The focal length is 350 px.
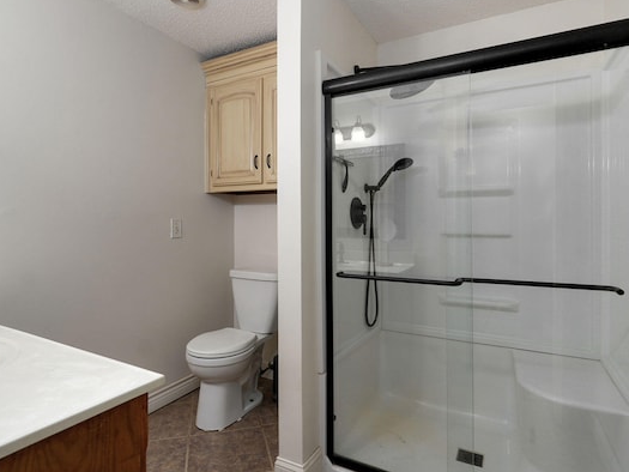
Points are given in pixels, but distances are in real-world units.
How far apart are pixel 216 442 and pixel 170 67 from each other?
2.28 meters

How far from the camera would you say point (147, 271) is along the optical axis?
2190 mm

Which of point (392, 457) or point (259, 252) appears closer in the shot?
point (392, 457)

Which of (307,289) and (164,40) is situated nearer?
(307,289)

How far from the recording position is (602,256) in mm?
1707

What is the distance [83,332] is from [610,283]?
2.64m

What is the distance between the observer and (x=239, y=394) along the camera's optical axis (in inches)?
84.7

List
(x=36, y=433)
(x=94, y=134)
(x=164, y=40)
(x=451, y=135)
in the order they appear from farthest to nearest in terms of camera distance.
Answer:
1. (x=164, y=40)
2. (x=94, y=134)
3. (x=451, y=135)
4. (x=36, y=433)

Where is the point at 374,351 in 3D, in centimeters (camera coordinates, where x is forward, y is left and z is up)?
(200, -34, -65)

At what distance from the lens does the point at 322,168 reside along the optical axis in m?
1.66

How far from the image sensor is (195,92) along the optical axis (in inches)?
96.9

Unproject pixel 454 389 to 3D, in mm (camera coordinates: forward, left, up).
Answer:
(1566, -616, -676)

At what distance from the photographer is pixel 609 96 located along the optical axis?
5.01ft

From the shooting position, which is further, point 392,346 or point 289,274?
point 392,346

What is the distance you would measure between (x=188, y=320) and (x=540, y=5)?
2908 mm

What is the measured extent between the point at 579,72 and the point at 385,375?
1.87m

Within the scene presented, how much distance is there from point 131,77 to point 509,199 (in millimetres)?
2292

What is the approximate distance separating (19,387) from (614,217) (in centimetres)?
210

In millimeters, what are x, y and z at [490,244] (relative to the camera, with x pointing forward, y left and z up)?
(2038, -1013, -51)

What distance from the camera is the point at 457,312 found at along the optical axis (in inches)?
62.2

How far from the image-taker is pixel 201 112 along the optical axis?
251 centimetres

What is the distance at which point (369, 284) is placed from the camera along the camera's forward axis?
1861 mm

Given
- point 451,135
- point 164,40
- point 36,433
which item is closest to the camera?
point 36,433
